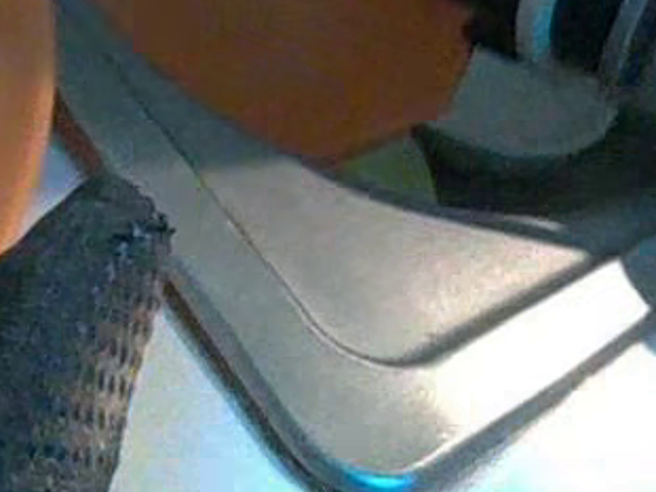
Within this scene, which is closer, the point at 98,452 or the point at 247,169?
the point at 98,452

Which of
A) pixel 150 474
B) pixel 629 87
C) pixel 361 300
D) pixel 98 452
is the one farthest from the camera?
pixel 629 87

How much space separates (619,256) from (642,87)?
0.175 ft

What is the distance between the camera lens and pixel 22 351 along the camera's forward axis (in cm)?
6.6

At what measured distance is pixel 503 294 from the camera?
230 mm

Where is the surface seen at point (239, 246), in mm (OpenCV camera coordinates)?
(-20, 0, 200)

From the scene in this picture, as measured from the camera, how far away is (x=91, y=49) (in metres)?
0.22

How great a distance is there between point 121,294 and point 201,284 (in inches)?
4.11

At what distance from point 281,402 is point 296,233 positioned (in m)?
0.05

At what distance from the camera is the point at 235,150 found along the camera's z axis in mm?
222

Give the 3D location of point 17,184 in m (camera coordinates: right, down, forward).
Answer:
(-0.058, -0.011, 0.160)

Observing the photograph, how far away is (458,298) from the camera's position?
22.0 centimetres

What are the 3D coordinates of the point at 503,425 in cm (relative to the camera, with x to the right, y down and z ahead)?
(4.1, 4.2, 20.4)

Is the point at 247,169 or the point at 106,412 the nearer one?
the point at 106,412

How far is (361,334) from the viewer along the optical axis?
0.646 ft

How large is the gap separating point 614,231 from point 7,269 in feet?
0.76

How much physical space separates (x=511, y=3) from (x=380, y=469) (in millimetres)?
176

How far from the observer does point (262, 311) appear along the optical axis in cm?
18.9

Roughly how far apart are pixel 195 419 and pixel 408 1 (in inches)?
8.09

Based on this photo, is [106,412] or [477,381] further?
[477,381]

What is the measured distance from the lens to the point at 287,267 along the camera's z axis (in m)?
0.20

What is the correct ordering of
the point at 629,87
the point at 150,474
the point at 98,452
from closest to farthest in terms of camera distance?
1. the point at 98,452
2. the point at 150,474
3. the point at 629,87

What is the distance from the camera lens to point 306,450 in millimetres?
173
